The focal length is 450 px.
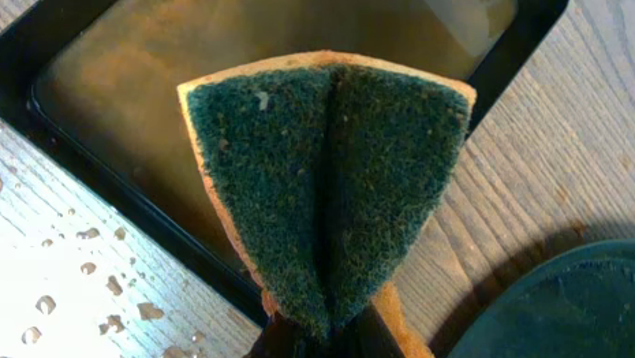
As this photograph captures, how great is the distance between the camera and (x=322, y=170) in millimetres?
80

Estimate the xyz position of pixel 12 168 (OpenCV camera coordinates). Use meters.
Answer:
(-0.144, -0.005, 0.210)

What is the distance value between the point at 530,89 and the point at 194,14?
227 millimetres

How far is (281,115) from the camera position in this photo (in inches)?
2.99

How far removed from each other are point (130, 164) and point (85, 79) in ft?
0.15

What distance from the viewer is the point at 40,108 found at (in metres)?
0.21

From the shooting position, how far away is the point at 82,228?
220 mm

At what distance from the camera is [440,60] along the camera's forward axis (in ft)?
0.90

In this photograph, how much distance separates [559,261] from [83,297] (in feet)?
0.94

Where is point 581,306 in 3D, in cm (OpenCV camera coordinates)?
(18.8, 9.1, 31.5)

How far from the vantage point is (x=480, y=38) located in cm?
28.3

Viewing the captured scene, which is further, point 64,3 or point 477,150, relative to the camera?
point 477,150

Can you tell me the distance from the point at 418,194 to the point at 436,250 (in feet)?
0.72

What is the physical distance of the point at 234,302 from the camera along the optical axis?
0.20 metres

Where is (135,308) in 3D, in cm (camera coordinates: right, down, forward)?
(-9.2, 6.5, 23.0)

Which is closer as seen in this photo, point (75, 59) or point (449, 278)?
point (75, 59)

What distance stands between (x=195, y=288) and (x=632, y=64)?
13.94 inches

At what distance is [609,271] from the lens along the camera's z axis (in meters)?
0.32

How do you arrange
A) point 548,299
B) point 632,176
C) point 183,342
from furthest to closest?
point 632,176, point 548,299, point 183,342

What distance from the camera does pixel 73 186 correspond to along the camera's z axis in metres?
0.22

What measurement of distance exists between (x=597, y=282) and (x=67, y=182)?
1.139 feet

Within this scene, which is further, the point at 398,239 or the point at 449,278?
the point at 449,278

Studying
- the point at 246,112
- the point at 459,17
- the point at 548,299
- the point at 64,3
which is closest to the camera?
the point at 246,112
